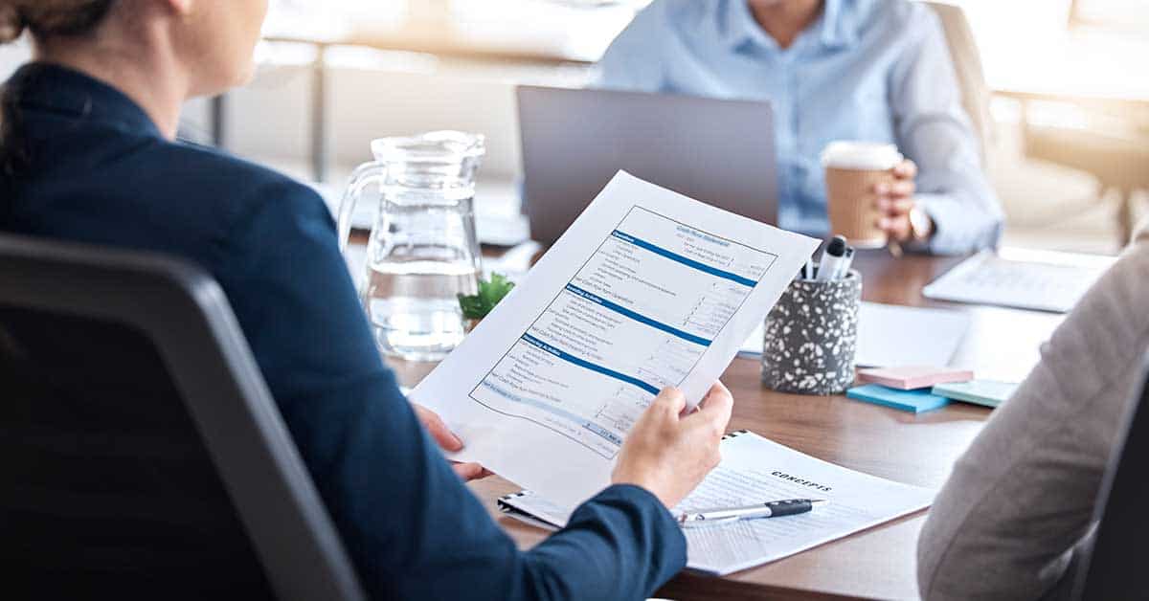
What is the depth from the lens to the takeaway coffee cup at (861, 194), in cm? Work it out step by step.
Opposite edges: (862, 142), (862, 249)
Real span parallel to the image plane ~ 11.0 cm
Span in the image = 249 - 142 = 107 px
Focal length ~ 2510 px
Depth = focal length * real span / span in the image = 2510 * 11.0 / 107 = 258.0 cm
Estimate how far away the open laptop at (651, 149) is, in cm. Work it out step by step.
Opposite edges: (520, 167), (775, 151)
Real span parallel to the image plane ~ 26.4 cm
Span in the image = sqrt((775 - 520)**2 + (167 - 151)**2) = 256 px
Depth = focal length * real span / span in the image = 2510 * 26.4 / 256 = 258.8 cm
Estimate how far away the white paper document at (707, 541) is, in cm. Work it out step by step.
Opposite edges: (502, 506), (931, 492)
Real span parallel to the image plane ~ 32.2 cm
Span in the image = sqrt((931 - 502)**2 + (506 - 492)**2) = 429 px
Depth = focal length * real span / span in the image = 2510 * 32.2 / 429 = 188.4 cm
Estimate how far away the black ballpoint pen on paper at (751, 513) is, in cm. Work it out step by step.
Opposite edges: (678, 521), (824, 503)
Real span parallel to the image plane ~ 10.9 cm
Span in the image = sqrt((824 - 678)**2 + (521 - 503)**2) = 147 px
Depth = focal length * real span / span in the image = 2510 * 10.9 / 147 = 186.1 cm
